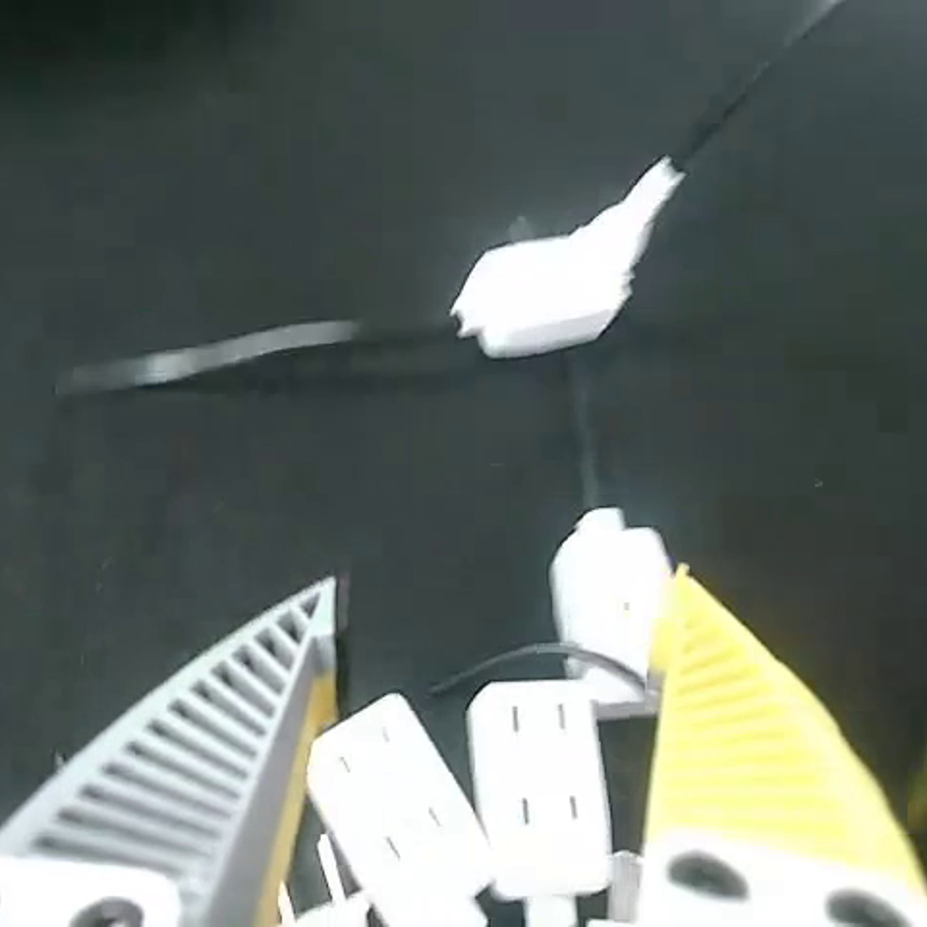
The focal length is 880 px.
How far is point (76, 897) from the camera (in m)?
0.070
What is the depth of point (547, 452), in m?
0.287
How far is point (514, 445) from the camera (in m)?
0.287
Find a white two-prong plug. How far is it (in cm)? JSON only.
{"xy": [539, 786], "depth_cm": 21.8}
